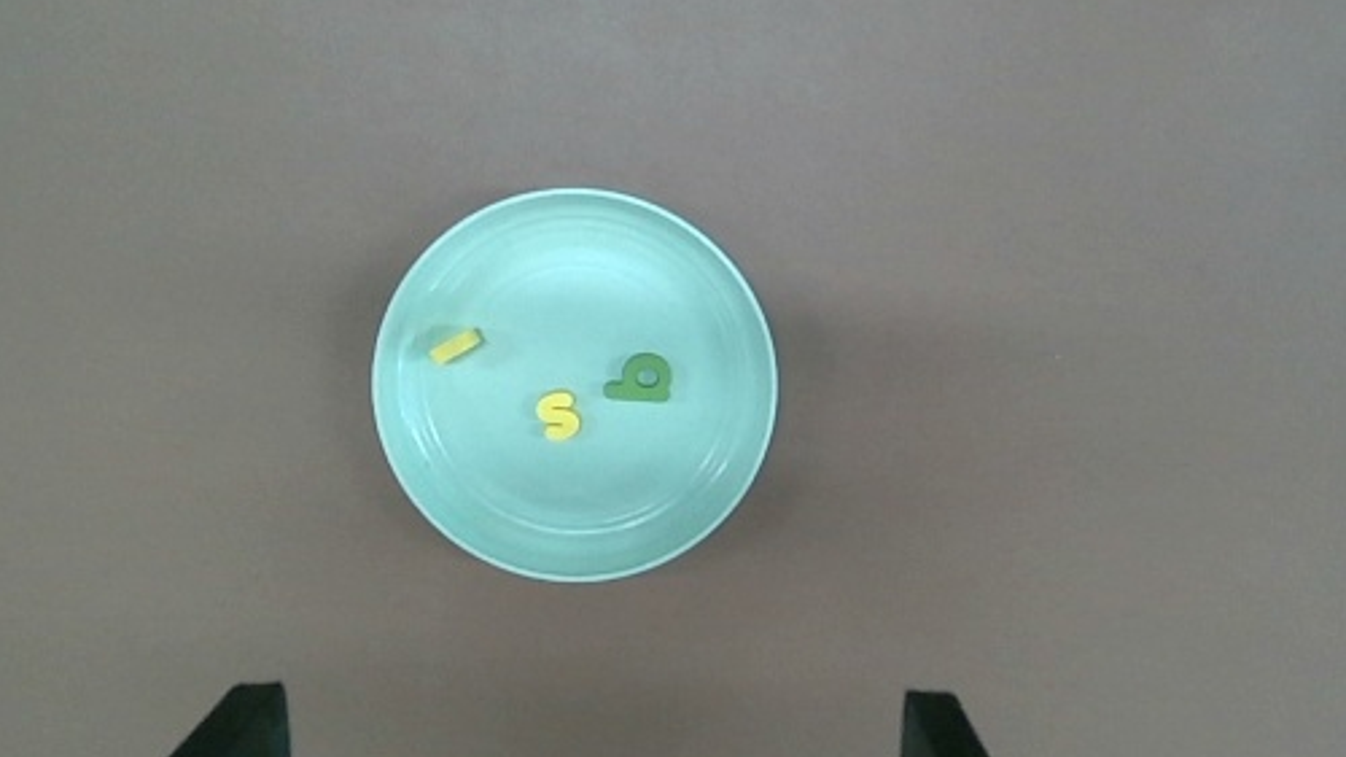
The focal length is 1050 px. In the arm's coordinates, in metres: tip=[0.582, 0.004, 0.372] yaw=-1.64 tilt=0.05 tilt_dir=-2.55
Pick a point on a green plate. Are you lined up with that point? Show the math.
Green plate: pixel (695, 470)
Where the gripper would land: (625, 345)
Gap right in the picture ≈ 0.035 m
Gap up in the picture ≈ -0.066 m
Picture right, in the arm's axes = (cos(yaw), sin(yaw)) = (cos(-1.64), sin(-1.64)) = (-0.069, -0.998)
Picture up, in the arm's axes = (-sin(yaw), cos(yaw)) = (0.998, -0.069)
Move = gap right × picture right + gap up × picture up = 0.035 × (-0.069, -0.998) + (-0.066) × (0.998, -0.069) = (-0.068, -0.030) m
Goal = tip + move = (0.582, 0.004) + (-0.068, -0.030) = (0.514, -0.026) m
Distance to move = √((-0.068)² + (-0.030)²) = 0.074 m
Lined up (within 0.02 m)? 0.074 ≥ 0.02, so no
